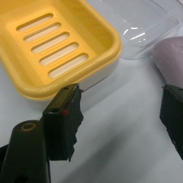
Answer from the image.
Is the yellow soap dish @ x=47, y=49 nearer than 0.2 metres to the camera or not?
A: No B: Yes
B
Which is the more distant of the point at x=4, y=100 and the point at x=148, y=173?
A: the point at x=148, y=173 B: the point at x=4, y=100
B
How far is the point at x=159, y=95 from where the picture was taken?
A: 0.154 metres B: 0.277 metres
A
what is distance of the point at x=60, y=39 to the camera
A: 0.103 metres B: 0.176 metres
B
Of the two, the point at x=120, y=127 and the point at x=36, y=11, which one is farther back?
A: the point at x=36, y=11 B: the point at x=120, y=127
A
